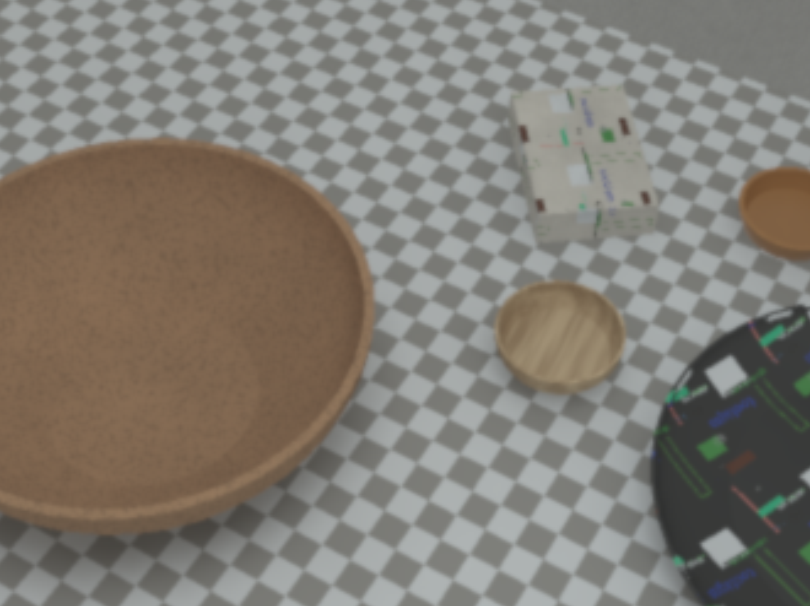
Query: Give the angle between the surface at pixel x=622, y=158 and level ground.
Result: 0°
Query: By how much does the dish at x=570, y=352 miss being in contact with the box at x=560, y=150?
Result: 4.0 centimeters
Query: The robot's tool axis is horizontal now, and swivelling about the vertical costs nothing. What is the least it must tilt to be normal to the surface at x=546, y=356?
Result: 90°
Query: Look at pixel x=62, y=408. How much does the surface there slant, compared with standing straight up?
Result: 90°
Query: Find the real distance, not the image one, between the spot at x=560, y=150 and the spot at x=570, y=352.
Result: 11.7 centimeters
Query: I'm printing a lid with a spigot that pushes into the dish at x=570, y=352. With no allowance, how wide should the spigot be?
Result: 5.7 centimeters
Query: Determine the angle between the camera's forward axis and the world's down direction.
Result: 39°
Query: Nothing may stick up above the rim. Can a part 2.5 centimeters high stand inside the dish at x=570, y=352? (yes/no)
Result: no
